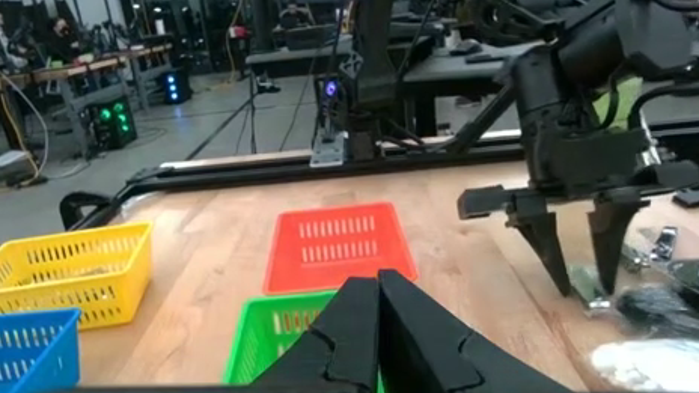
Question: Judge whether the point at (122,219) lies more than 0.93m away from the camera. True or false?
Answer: False

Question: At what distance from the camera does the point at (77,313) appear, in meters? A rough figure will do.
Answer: About 0.34m

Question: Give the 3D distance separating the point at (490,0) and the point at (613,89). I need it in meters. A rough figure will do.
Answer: About 0.12m

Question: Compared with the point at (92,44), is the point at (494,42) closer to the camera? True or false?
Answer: True

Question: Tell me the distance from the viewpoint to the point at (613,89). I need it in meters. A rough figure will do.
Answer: About 0.38m

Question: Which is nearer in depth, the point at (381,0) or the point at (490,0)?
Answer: The point at (490,0)

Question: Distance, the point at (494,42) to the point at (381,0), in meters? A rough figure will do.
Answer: About 0.24m

